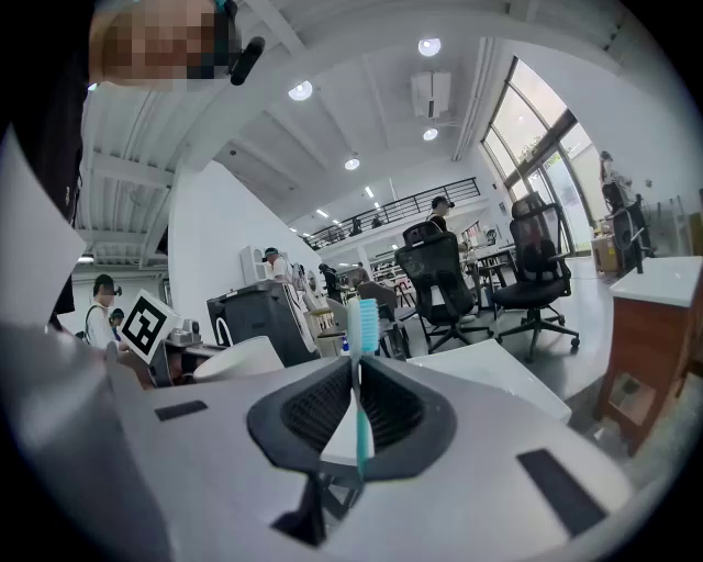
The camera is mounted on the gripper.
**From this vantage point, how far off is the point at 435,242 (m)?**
It's about 1.142 metres away.

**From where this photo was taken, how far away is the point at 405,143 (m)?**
The camera is 5.069 metres from the point at 405,143.

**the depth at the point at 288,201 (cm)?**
It's 632.8 centimetres away.

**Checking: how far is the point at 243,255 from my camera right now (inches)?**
Around 99.7 inches.

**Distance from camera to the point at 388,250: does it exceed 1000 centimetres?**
No

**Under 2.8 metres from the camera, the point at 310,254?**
No

